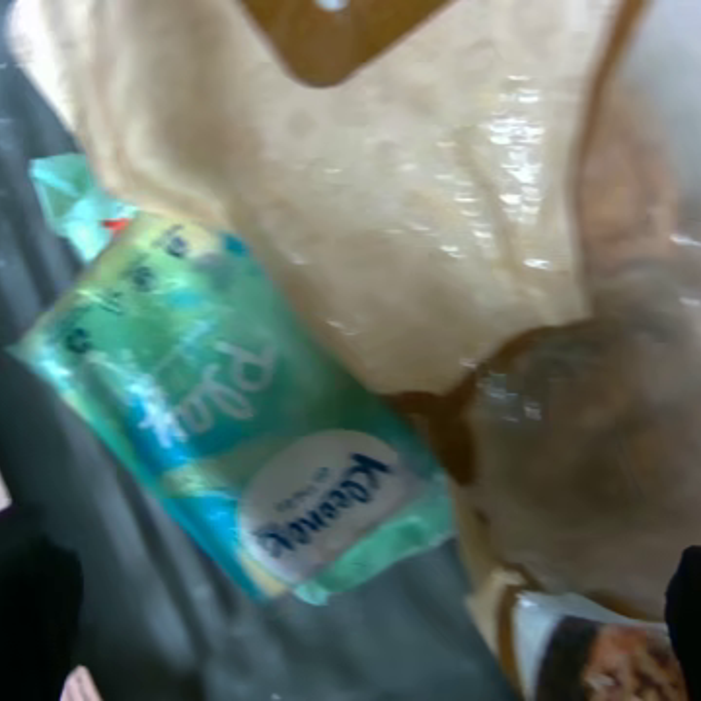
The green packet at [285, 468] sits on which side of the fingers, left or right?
I'm going with left.
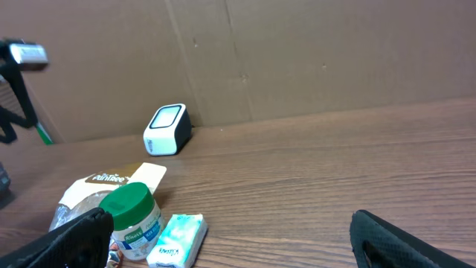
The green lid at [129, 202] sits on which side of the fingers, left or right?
I'm going with left.
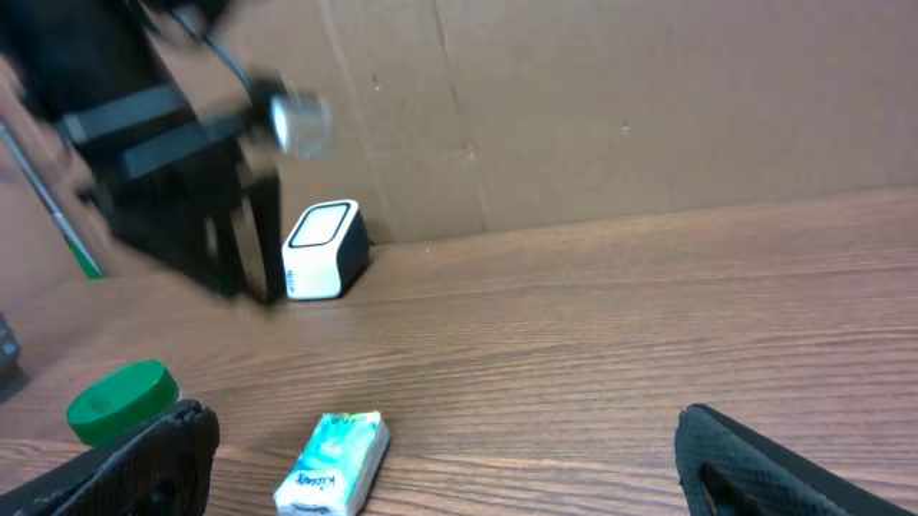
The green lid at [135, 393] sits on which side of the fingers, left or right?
I'm going with left.
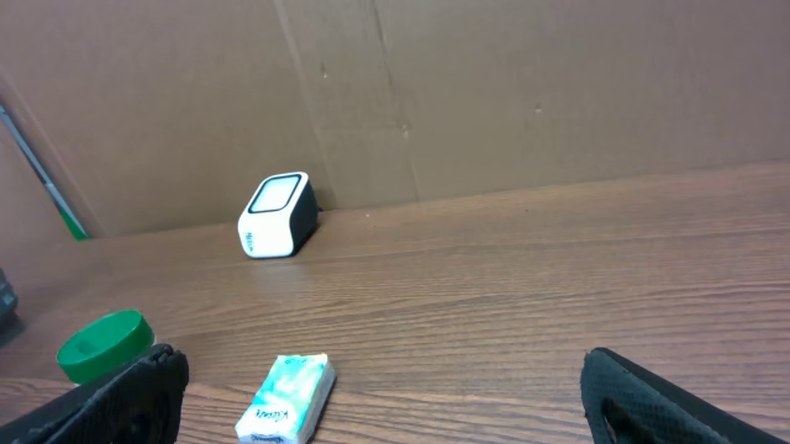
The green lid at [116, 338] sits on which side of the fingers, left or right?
I'm going with left.
